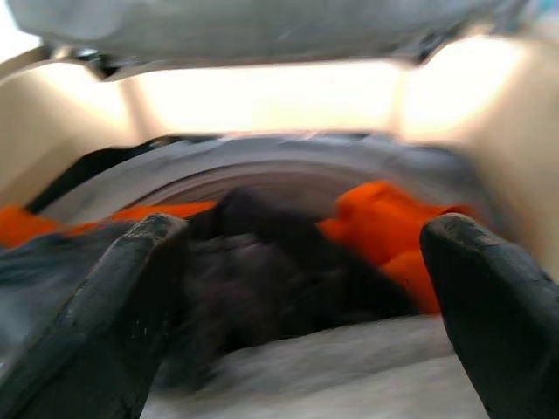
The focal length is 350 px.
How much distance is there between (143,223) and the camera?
0.278ft

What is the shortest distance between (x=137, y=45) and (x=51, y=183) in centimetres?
17.5

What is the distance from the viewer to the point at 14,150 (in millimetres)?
334

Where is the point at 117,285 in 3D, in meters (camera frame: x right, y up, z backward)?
(-0.029, -0.014, -0.062)

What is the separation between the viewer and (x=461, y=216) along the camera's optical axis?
90 millimetres

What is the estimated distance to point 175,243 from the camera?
85 mm

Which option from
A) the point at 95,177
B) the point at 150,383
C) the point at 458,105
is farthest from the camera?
the point at 95,177

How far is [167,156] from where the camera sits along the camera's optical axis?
40.6 centimetres

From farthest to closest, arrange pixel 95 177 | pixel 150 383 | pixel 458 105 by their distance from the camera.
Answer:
pixel 95 177
pixel 458 105
pixel 150 383

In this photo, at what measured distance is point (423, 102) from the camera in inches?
12.31

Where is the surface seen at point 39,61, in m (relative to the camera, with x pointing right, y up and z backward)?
(-0.223, 0.133, -0.329)

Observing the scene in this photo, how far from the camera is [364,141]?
0.37 meters

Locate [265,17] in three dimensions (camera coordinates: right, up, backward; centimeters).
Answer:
(-1.1, 15.6, -29.5)

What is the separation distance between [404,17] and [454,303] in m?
0.27

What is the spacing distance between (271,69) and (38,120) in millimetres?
232

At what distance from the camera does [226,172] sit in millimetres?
396

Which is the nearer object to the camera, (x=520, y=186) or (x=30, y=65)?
(x=520, y=186)

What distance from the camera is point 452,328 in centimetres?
8.4

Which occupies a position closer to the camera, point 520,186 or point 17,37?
point 520,186

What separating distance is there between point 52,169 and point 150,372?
0.38 meters

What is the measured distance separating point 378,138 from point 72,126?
12.40 inches

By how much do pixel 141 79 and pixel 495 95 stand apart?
0.31m

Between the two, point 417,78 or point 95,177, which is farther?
point 95,177
